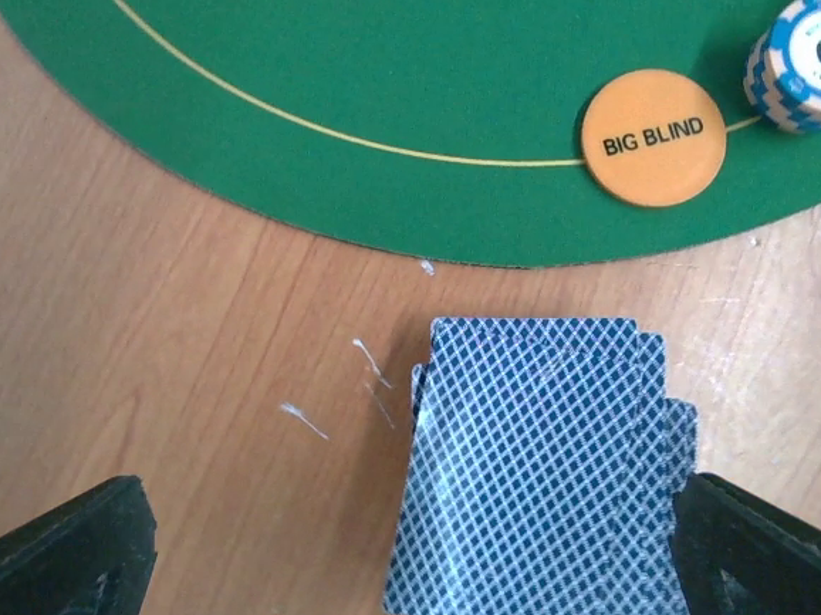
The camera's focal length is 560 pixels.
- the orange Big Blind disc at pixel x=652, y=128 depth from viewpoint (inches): 7.4
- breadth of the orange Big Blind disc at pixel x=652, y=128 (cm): 4.9
